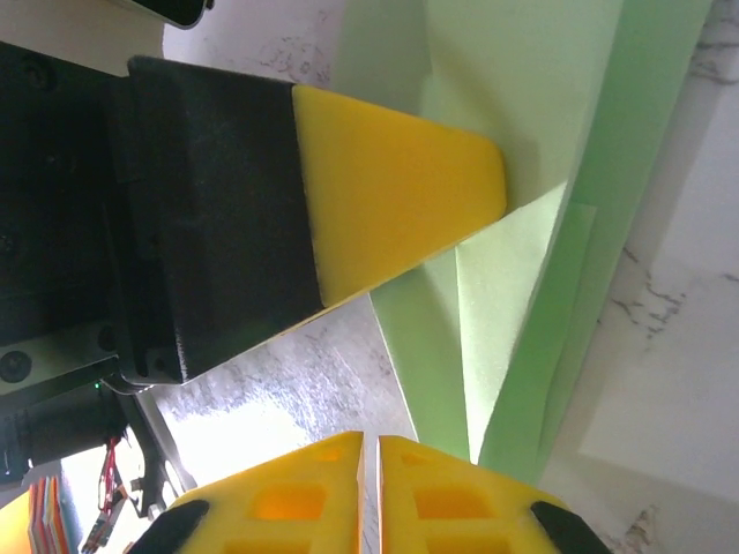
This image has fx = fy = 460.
Q1. Can you tell how far the paper @ (531, 115) is from the camera?
A1. ~3.7 inches

Q2. Between the paper @ (531, 115) and the point at (43, 110), how far is it?
A2. ~3.6 inches

Q3. Using depth, how far is the point at (328, 424) from the point at (308, 99)?
A3. ~4.7 inches

